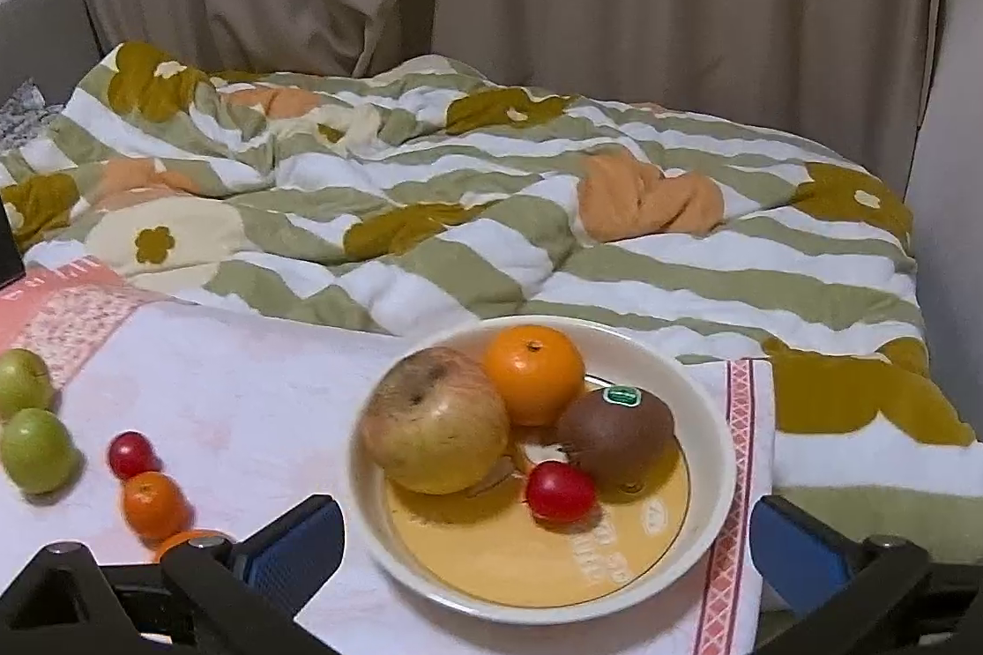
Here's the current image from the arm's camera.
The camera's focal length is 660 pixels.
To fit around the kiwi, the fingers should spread 56mm.
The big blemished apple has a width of 69mm.
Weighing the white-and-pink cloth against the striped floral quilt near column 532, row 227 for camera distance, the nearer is the white-and-pink cloth.
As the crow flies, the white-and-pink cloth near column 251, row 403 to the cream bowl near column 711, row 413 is 276mm.
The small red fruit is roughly 35mm across.
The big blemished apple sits 295mm from the camera.
